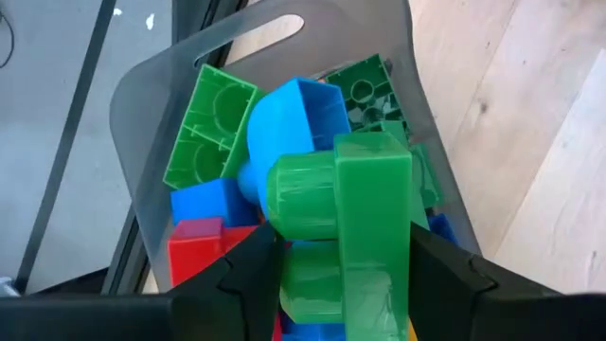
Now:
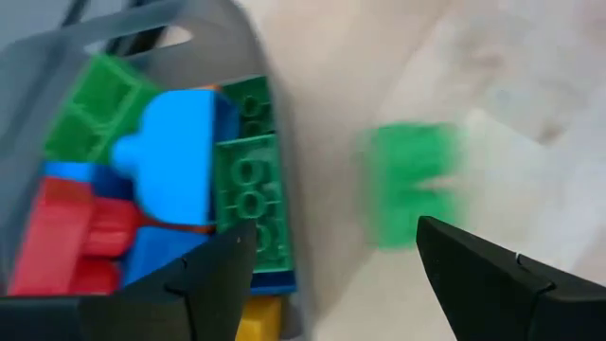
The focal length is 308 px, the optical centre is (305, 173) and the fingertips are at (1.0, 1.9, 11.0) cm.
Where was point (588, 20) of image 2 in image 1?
out of view
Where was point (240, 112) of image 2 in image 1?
[350, 99]
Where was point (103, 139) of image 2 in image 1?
[230, 154]
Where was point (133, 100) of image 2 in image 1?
[249, 106]
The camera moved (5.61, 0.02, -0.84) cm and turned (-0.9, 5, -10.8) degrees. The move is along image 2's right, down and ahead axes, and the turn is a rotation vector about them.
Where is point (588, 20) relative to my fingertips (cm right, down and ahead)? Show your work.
Same point in image 1: out of view, so can't triangulate
Depth ≈ 17.2 cm
Right of the camera ≈ 16.0 cm
Down from the camera ≈ -8.6 cm
From the fingertips = (right, down, depth) - fingertips = (16.0, -8.6, 17.2) - (1.0, 1.9, 11.0) = (15.0, -10.5, 6.2) cm
Between the fingers? no
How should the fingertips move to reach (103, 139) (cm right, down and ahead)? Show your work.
Same point in image 1: (230, 154)
Lens distortion: small
With the camera's turn undone = (230, 154) rotated by (0.9, -5, 10.8) degrees = (206, 132)
Shift in x = 206 - 103 = 103 px
Pixels from centre = 206 - 305 = -99 px
Depth = (focal length · move right - pixels from centre · move ahead) / shift = (308 · 5.61 - (-99) · (-0.84)) / 103 = (1727.88 - 83.16) / 103 = 1644.72 / 103 = 16.0 cm
Right of the camera = (x - centre x) · depth / focal length = (103 - 305) · 16.0 / 308 = -10.5 cm
Down from the camera = (y - centre y) · depth / focal length = (139 - 173) · 16.0 / 308 = -1.8 cm
From the fingertips = (right, down, depth) - fingertips = (-10.5, -1.8, 16.0) - (1.0, 1.9, 11.0) = (-11.5, -3.7, 5.0) cm
Between the fingers? no
